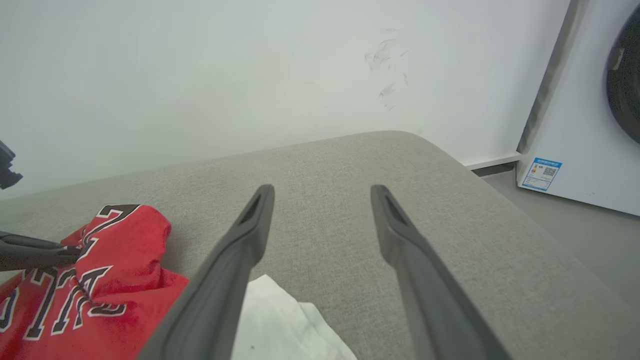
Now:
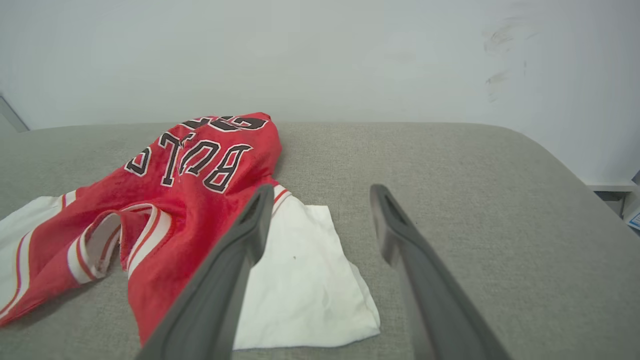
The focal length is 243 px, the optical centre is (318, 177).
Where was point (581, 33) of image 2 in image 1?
[441, 44]
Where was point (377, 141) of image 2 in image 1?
[289, 162]
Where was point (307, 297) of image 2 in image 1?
hidden
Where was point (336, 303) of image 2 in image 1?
[253, 310]
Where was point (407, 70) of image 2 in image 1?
[313, 95]
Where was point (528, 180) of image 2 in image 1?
[411, 170]
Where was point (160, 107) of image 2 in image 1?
[72, 168]
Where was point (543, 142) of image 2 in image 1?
[439, 135]
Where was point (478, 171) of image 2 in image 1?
[372, 171]
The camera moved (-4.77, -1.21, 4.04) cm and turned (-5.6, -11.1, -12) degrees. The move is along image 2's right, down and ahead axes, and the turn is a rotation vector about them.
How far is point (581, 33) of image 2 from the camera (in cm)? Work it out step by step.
In image 1: (441, 44)
Lens distortion: too large to triangulate
Estimated depth ≈ 45.4 cm
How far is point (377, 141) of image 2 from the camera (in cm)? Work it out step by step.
In image 1: (289, 162)
Lens distortion: small
Without the rotation = (289, 162) rotated by (5.6, 11.1, 12) degrees = (342, 137)
Parallax in x = 342 - 377 = -35 px
Pixels from centre = 342 - 318 = 24 px
Depth = (focal length * move right - pixels from centre * move ahead) / parallax = (243 * (-4.77) - 24 * 4.04) / (-35) = (-1159.11 - 96.96) / (-35) = -1256.07 / (-35) = 35.9 cm
